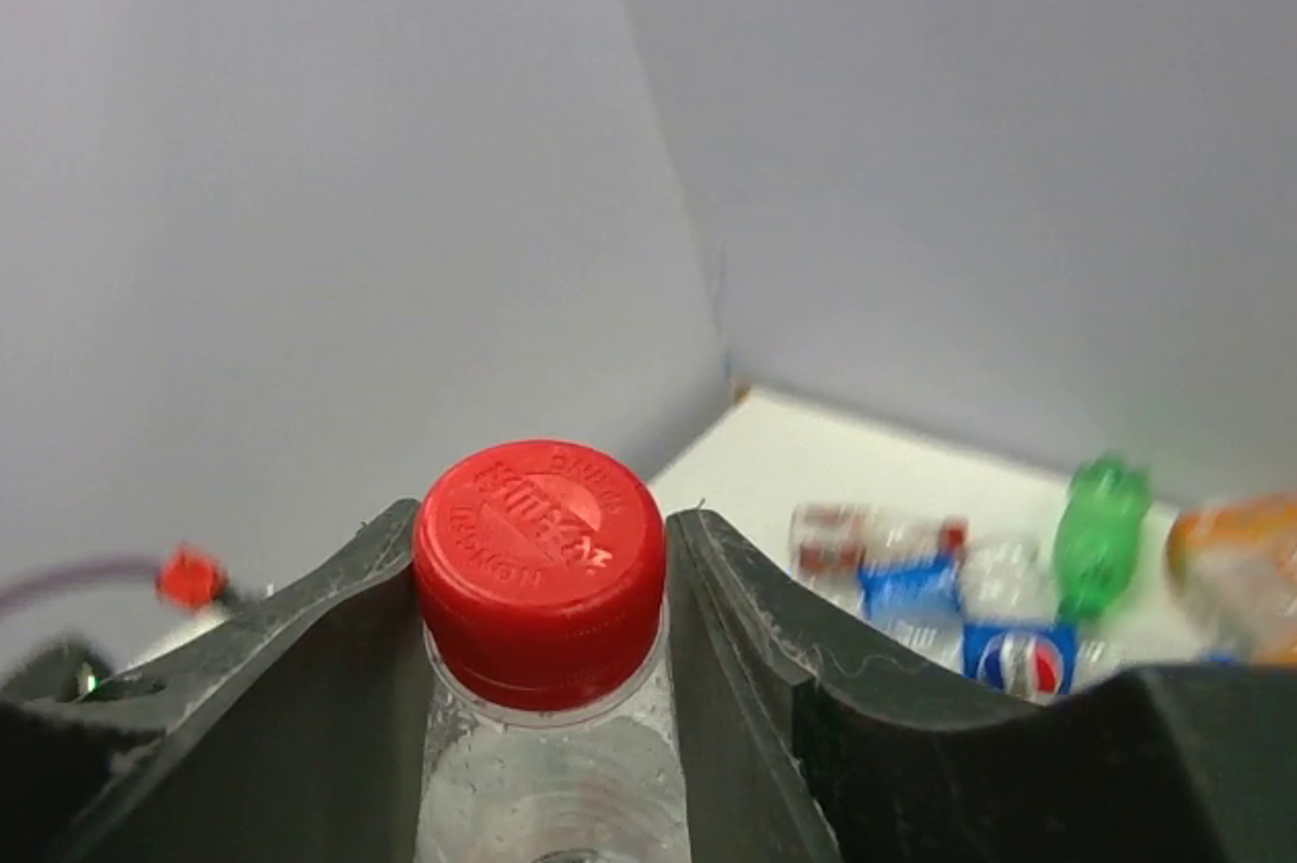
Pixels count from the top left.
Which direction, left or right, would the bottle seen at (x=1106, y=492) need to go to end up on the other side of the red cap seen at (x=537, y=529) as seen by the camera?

Left

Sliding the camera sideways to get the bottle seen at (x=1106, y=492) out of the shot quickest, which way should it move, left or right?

Left

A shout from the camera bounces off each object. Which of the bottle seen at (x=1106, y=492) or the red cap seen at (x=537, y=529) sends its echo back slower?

The bottle

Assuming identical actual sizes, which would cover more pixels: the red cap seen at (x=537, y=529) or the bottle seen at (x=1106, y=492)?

The red cap

